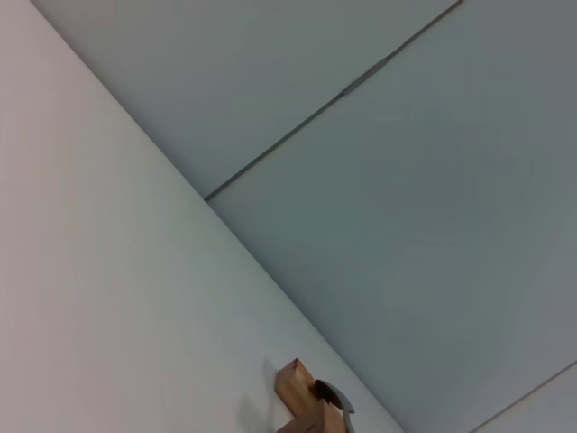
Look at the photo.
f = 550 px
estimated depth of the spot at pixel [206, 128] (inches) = 19
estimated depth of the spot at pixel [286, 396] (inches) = 12
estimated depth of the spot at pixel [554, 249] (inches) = 22
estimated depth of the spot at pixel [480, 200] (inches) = 21
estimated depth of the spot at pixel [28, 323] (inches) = 6
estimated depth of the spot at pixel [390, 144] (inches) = 20
